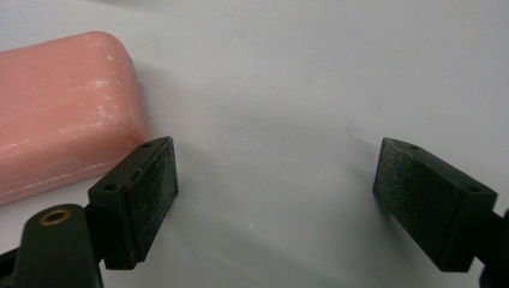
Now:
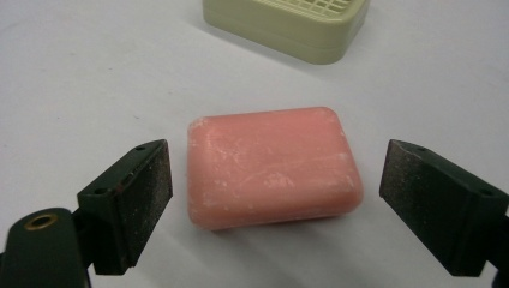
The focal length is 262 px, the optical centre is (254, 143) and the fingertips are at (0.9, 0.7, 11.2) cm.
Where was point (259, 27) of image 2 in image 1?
out of view
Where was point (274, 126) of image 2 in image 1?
[14, 64]
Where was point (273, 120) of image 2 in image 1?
[15, 57]
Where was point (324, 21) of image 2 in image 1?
out of view
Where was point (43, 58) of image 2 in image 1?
out of view
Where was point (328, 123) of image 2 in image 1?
[91, 47]
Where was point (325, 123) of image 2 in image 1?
[88, 48]
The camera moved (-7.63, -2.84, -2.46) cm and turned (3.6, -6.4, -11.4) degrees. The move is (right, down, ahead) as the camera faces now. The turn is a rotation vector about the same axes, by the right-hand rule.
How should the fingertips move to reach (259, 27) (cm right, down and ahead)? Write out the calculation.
In image 1: out of view, so can't triangulate
Depth by eye ≈ 19.0 cm
Right of the camera = (x - centre x) · depth / focal length = (259 - 254) · 19.0 / 262 = 0.4 cm
Down from the camera = (y - centre y) · depth / focal length = (27 - 143) · 19.0 / 262 = -8.4 cm
Offset = (right, down, depth) - fingertips = (0.4, -8.4, 19.0) - (0.9, 0.7, 11.2) = (-0.5, -9.1, 7.8) cm
If I closed now, would that point be between the fingertips? no
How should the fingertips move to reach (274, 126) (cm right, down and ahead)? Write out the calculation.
In image 1: (14, 64)
Lens distortion: small
Corrected for the turn = (14, 64) rotated by (-3.6, 6.4, 11.4) degrees = (83, 49)
Disparity in x = 83 - 274 = -191 px
Pixels from centre = 83 - 254 = -171 px
Depth = (focal length · move right - pixels from centre · move ahead) / disparity = (262 · (-7.63) - (-171) · (-2.46)) / (-191) = (-1999.06 - 420.66) / (-191) = -2419.72 / (-191) = 12.7 cm
Right of the camera = (x - centre x) · depth / focal length = (274 - 254) · 12.7 / 262 = 1.0 cm
Down from the camera = (y - centre y) · depth / focal length = (126 - 143) · 12.7 / 262 = -0.8 cm
Offset = (right, down, depth) - fingertips = (1.0, -0.8, 12.7) - (0.9, 0.7, 11.2) = (0.1, -1.5, 1.5) cm
If I closed now, would that point be between the fingertips? no
